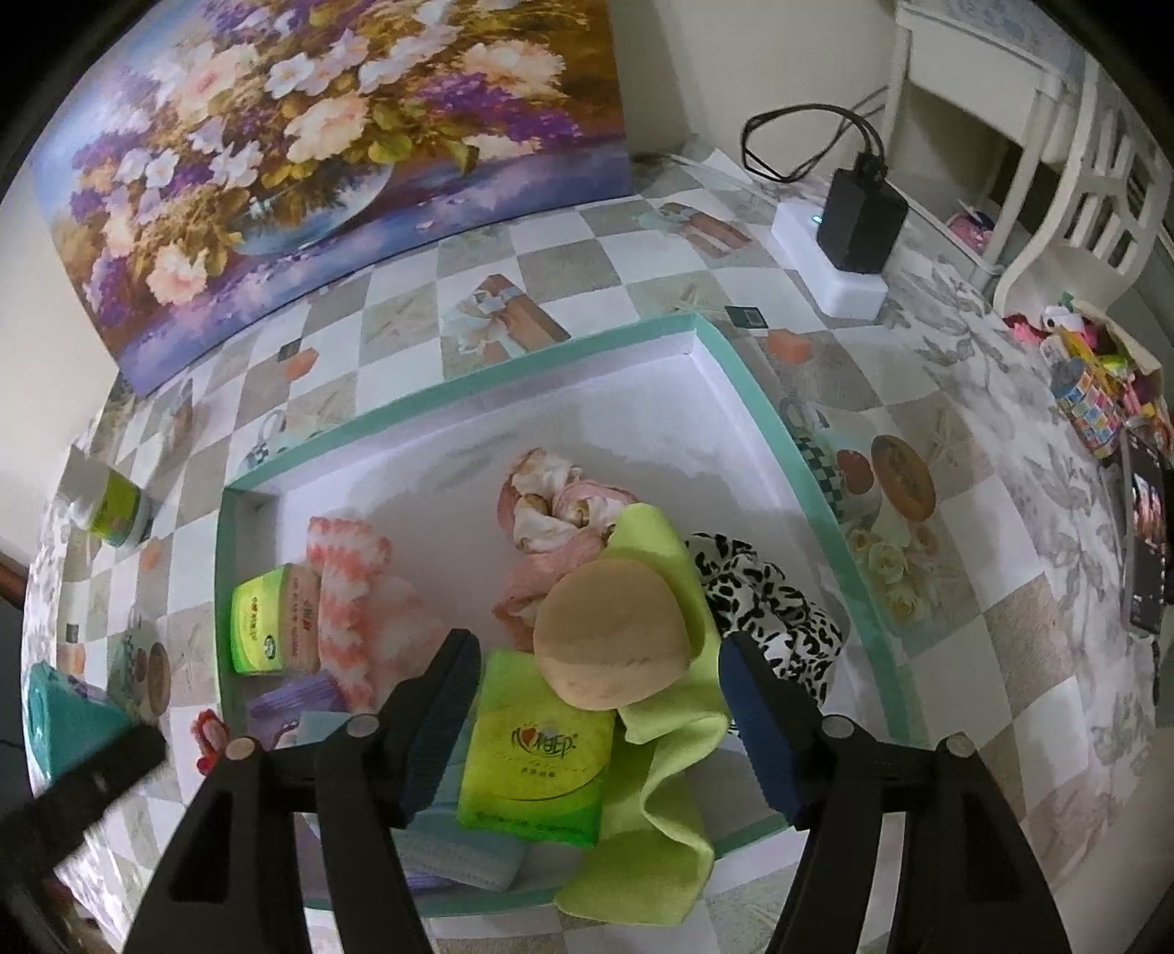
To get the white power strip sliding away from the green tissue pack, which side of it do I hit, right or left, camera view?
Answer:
left
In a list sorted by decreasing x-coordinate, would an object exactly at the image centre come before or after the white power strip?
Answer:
after
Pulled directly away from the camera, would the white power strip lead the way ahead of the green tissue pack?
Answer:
yes
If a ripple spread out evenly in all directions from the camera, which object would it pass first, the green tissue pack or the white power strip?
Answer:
the green tissue pack
